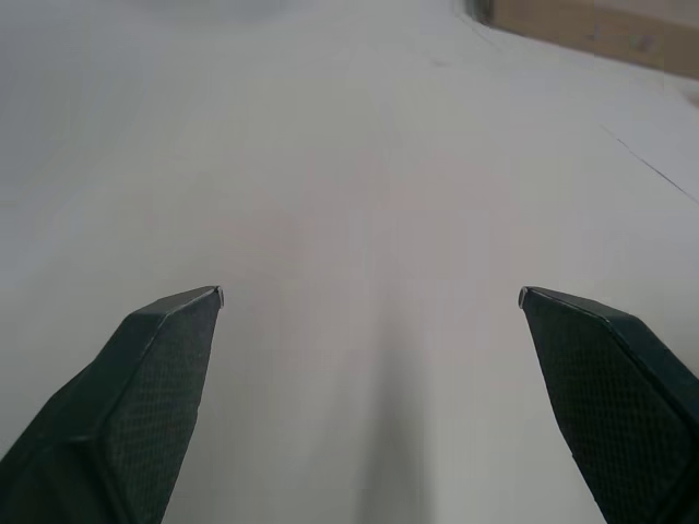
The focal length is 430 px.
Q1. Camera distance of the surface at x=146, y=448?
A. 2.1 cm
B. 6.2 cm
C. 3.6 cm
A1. B. 6.2 cm

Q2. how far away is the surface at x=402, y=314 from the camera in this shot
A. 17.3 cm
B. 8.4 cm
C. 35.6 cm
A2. A. 17.3 cm

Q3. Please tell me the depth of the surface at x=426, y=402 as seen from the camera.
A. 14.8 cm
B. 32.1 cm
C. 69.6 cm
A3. A. 14.8 cm

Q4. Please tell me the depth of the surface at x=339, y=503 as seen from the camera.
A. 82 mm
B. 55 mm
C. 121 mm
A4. C. 121 mm

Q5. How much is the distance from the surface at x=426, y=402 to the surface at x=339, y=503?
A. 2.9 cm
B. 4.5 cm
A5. B. 4.5 cm

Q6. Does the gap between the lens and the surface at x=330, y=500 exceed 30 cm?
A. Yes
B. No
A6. B. No

